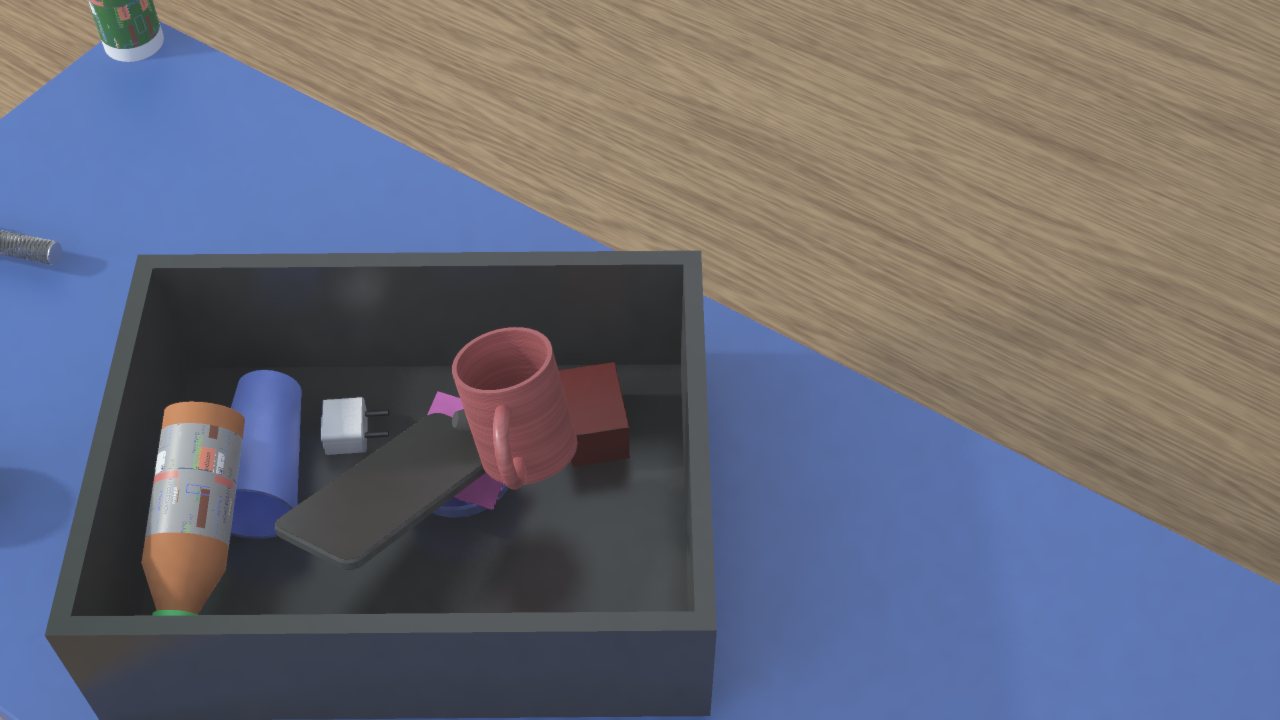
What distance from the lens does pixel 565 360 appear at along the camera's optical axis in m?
1.204

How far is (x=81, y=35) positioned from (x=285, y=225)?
53.14 inches

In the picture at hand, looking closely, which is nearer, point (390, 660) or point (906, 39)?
point (390, 660)

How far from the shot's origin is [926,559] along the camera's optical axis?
3.637 feet

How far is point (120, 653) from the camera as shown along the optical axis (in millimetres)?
960

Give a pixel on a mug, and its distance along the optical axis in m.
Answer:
(519, 411), 0.998 m

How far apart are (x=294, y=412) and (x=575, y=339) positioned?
212mm

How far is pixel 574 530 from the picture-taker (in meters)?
1.120

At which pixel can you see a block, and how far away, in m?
(597, 413), 1.132 m

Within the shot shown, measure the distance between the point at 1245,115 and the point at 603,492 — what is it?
5.195 ft

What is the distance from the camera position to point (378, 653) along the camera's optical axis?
3.159ft

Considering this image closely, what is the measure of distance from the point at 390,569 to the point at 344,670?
13.0 cm

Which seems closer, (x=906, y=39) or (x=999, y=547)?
(x=999, y=547)

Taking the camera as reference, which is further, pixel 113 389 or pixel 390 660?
pixel 113 389

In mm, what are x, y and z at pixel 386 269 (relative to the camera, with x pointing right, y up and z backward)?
(-179, 64, -1118)

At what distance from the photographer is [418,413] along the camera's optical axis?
1182 millimetres

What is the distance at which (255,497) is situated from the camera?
112.8 centimetres

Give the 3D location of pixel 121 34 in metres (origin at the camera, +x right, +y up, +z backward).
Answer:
(-0.457, 0.287, -1.396)

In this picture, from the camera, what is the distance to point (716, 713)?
1.039 metres
